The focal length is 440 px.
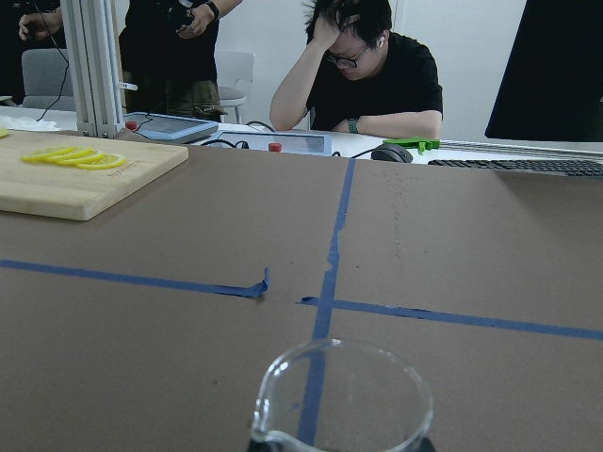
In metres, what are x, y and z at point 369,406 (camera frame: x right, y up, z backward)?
(0.034, -0.091, -0.217)

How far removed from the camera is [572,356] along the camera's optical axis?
271 millimetres

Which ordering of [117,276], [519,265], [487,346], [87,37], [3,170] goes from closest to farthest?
[487,346]
[117,276]
[519,265]
[3,170]
[87,37]

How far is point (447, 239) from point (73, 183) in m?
0.39

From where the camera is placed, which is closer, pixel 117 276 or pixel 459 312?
pixel 459 312

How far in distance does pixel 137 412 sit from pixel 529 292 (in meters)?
0.29

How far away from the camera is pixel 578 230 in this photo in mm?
456

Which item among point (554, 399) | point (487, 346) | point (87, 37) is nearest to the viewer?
point (554, 399)

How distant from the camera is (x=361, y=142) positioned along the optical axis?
4.000 ft

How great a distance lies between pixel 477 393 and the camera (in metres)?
0.24

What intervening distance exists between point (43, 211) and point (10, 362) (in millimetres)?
212

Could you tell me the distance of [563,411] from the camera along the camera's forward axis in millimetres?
229

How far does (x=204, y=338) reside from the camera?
0.887 ft

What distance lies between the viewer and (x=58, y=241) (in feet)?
1.24

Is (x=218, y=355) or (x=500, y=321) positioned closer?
(x=218, y=355)

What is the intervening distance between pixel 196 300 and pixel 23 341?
105mm

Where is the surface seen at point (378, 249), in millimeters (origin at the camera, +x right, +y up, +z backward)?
(69, -22, -395)

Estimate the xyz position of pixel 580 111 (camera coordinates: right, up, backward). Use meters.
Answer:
(0.441, 0.179, -0.688)

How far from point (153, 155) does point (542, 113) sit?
1.924 feet

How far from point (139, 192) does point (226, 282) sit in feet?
0.73

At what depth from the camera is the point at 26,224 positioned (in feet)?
1.32

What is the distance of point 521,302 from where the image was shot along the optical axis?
1.064 ft

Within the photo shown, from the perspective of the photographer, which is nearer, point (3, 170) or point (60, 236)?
point (60, 236)
